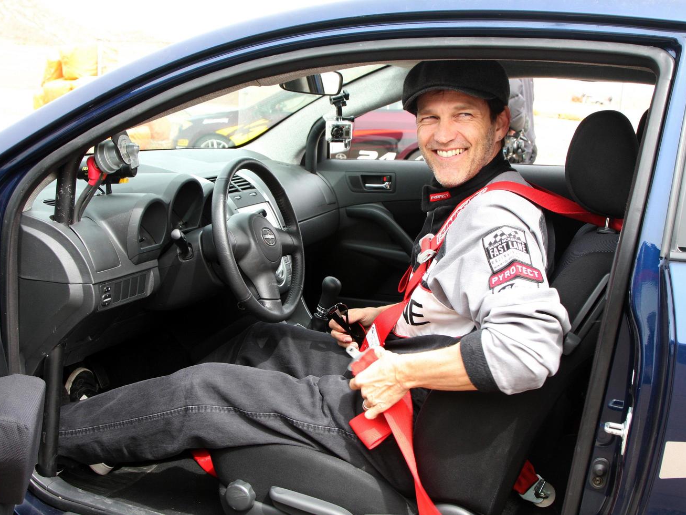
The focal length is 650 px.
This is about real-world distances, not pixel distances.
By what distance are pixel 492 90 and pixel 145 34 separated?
170ft

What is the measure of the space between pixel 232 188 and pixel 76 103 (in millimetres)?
1119

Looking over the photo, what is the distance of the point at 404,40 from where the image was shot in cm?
128

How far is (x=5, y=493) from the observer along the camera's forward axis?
1336 mm

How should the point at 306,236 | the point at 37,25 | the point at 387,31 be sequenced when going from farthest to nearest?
1. the point at 37,25
2. the point at 306,236
3. the point at 387,31

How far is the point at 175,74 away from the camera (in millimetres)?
1406

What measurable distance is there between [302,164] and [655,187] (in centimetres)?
238

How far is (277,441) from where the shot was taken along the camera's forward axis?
1581 millimetres

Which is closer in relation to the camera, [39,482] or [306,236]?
[39,482]

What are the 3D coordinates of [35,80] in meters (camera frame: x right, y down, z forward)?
(-9.81, -5.65, 21.02)

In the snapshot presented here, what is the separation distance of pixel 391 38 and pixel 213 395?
0.96m

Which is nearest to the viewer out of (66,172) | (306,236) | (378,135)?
(66,172)

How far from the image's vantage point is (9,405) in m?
1.33

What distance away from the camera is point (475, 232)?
1.47m

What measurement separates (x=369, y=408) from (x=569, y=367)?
0.46 metres

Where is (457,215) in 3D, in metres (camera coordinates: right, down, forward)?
(0.28, -0.10, 1.60)

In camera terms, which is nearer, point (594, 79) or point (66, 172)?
point (66, 172)

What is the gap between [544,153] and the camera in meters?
7.28

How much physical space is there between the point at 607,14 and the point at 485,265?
1.77ft

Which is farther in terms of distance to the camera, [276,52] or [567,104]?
[567,104]

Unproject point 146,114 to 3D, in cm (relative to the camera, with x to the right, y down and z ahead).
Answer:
(-43, -31, 145)

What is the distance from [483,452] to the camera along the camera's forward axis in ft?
4.53

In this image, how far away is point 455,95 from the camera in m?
1.79
